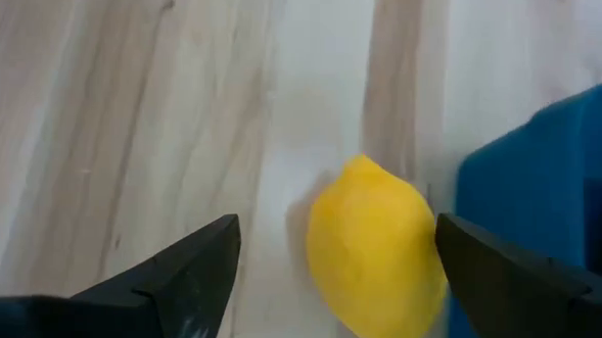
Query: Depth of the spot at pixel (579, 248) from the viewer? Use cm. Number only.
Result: 9.3
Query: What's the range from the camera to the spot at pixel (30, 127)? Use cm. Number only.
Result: 13.2
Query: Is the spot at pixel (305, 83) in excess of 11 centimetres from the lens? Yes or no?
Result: Yes.
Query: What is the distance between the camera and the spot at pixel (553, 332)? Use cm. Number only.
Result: 6.0
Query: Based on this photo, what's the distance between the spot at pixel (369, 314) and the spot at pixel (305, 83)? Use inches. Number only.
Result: 4.1
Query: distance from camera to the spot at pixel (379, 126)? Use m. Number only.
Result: 0.162
